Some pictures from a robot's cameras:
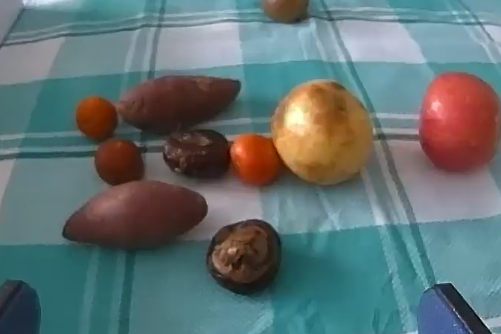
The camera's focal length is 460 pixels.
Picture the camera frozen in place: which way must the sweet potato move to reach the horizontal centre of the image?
right

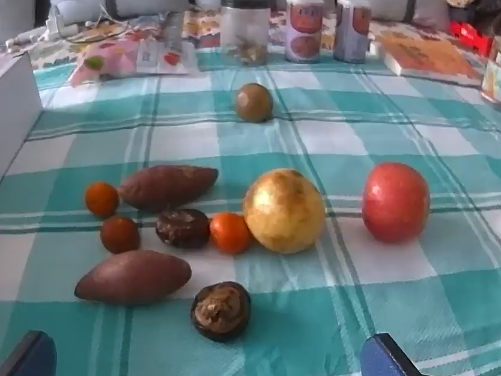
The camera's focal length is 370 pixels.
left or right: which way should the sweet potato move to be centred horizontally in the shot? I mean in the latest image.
right

